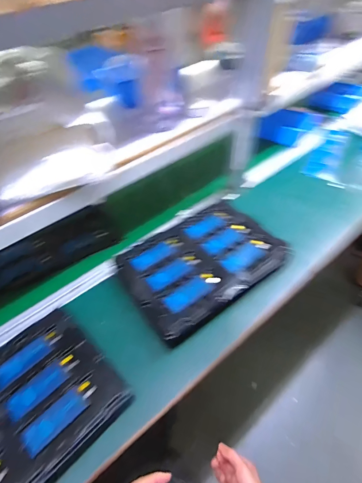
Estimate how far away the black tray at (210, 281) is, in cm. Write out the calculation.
Opposite edges: (138, 308), (253, 220)
Physical span: about 32.4 cm
Apparent span = sqrt((253 - 138)^2 + (308 - 220)^2) = 145 px
Focal length: about 290 px
Distance from the camera = focal length * physical span / apparent span = 290 * 32.4 / 145 = 64.8 cm
